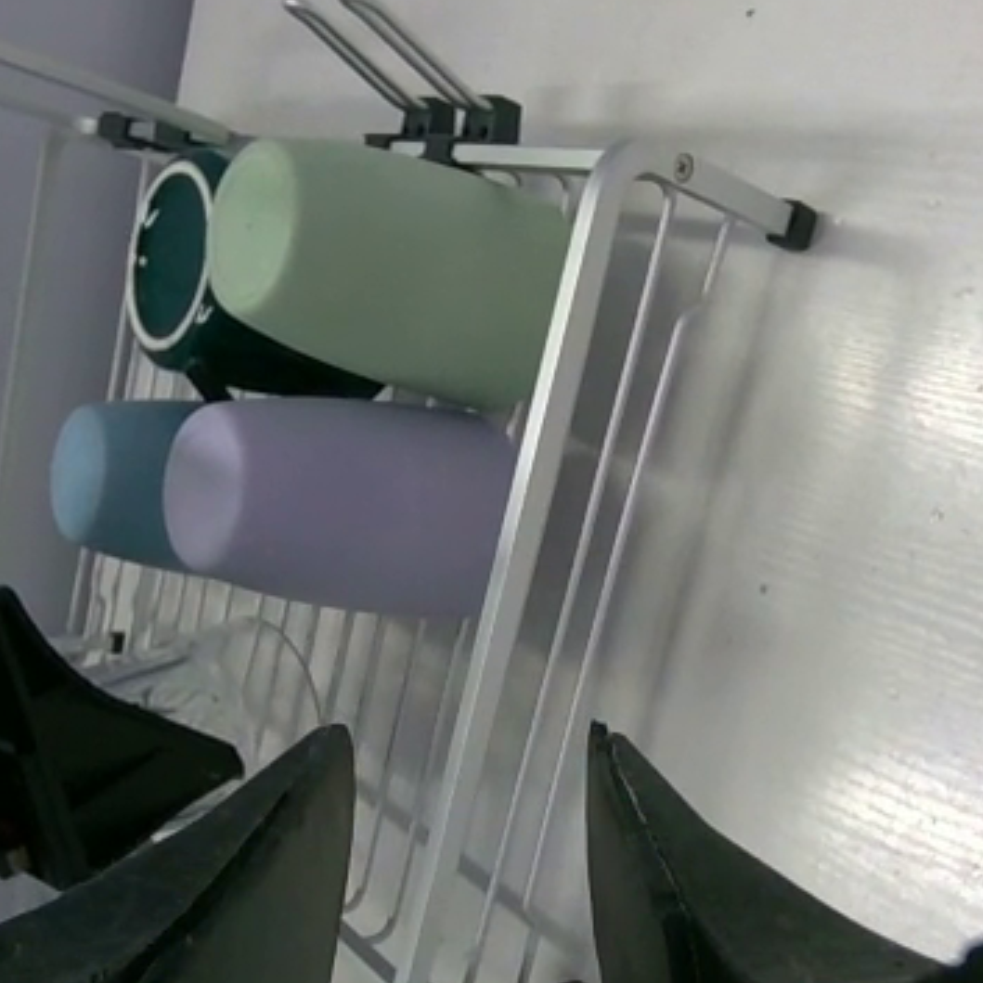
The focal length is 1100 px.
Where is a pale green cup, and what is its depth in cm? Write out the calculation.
Location: (399, 268)
Edges: (352, 372), (409, 160)
Apparent size = sqrt((409 - 352)^2 + (372 - 160)^2) = 220 px
Real size: about 6.6 cm
Depth = focal length * real size / apparent size = 1100 * 6.6 / 220 = 33.0 cm
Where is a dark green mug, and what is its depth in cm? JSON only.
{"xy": [187, 332], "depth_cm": 38.7}
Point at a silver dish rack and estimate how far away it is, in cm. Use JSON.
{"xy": [466, 714], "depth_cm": 34.3}
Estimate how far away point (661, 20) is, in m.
0.407
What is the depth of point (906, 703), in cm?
33.6
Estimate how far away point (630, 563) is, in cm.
41.4
